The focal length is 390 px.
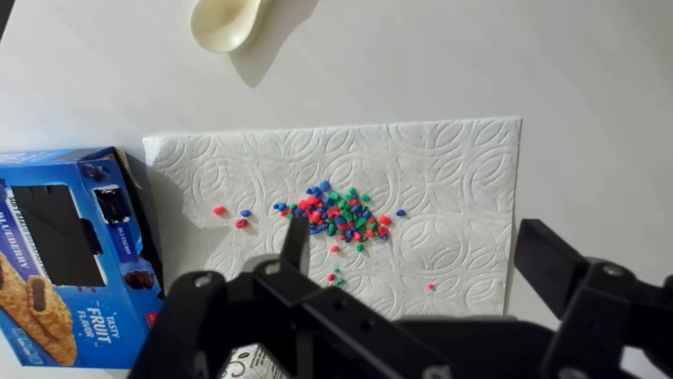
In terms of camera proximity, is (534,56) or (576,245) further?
(576,245)

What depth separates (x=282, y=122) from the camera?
284 millimetres

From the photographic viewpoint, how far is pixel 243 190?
0.311 m

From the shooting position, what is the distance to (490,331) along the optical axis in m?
0.092

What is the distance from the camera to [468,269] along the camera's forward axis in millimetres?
312

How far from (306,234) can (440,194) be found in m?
0.173

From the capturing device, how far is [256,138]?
0.290 metres

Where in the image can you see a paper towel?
(452, 179)

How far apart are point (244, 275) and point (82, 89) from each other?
259 millimetres

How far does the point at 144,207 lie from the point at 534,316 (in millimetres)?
337

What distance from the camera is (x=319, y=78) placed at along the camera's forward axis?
0.878 feet

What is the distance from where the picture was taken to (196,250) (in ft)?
1.084

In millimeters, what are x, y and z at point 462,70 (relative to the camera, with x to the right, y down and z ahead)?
(81, -79, 253)

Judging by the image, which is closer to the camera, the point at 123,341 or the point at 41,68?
the point at 41,68

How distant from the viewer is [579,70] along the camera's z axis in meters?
0.244

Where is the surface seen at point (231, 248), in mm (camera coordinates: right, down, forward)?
(-92, 49, 329)

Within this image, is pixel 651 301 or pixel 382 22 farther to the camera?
pixel 382 22

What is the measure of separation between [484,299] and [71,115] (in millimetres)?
362
